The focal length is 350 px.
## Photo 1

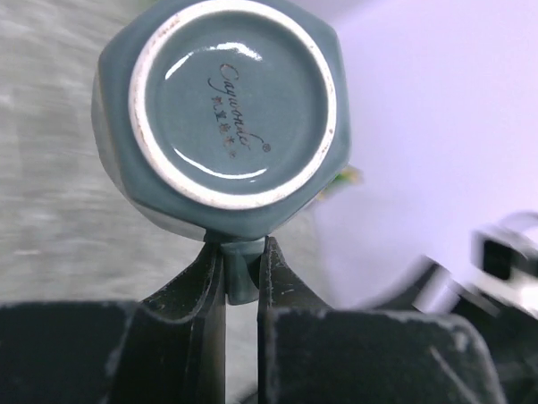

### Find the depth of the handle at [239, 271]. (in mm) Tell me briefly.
The handle at [239, 271] sits about 100 mm away.

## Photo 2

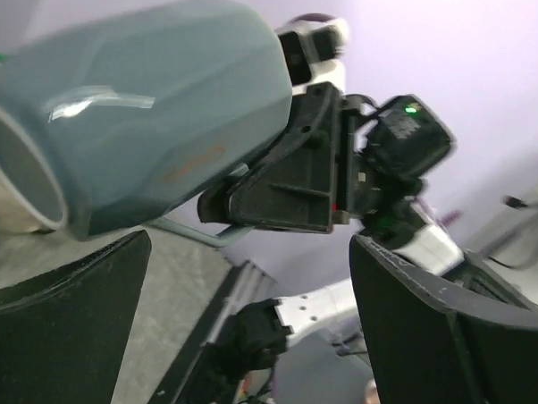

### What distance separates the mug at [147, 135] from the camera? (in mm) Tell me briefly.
Depth: 110 mm.

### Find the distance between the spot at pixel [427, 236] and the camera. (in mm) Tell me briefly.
Its depth is about 373 mm.

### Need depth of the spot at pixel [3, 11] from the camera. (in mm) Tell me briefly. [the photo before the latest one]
373 mm, roughly.

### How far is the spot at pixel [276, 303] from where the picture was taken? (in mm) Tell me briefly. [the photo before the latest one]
Around 78 mm.

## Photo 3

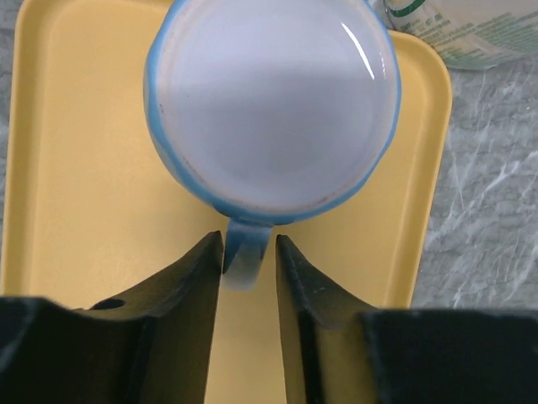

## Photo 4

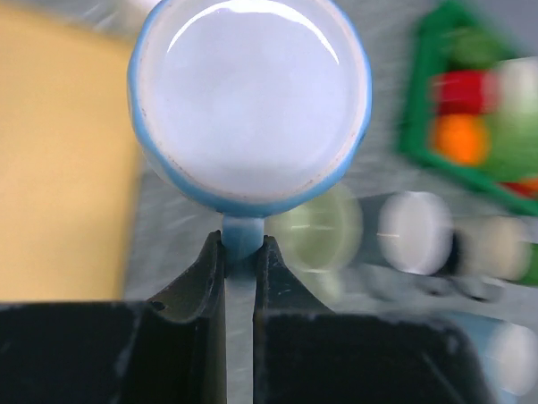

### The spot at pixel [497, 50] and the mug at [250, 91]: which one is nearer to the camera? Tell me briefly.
the mug at [250, 91]

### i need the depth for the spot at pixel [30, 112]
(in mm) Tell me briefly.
It's about 292 mm away.

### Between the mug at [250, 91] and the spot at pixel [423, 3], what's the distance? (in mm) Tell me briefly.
Estimated: 564 mm.

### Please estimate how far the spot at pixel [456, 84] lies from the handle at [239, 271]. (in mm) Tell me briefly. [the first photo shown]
I get 744 mm.

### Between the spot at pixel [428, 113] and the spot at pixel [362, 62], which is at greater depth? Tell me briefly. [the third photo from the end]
The spot at pixel [362, 62] is farther.

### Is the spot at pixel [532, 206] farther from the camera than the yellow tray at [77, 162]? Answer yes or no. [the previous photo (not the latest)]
yes

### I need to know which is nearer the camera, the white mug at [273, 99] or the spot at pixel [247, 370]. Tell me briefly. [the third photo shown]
The white mug at [273, 99], by the look of it.

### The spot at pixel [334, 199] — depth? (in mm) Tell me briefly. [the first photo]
The spot at pixel [334, 199] sits about 842 mm away.

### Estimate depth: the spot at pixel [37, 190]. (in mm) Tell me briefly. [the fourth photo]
Depth: 293 mm.

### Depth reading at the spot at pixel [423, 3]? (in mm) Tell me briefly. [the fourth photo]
The camera is 534 mm from the spot at pixel [423, 3].

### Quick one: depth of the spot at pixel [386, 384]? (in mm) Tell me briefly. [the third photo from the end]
That's 105 mm.

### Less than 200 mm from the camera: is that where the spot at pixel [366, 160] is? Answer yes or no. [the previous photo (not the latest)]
yes

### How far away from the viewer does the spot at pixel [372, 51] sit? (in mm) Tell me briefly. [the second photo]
662 mm from the camera.

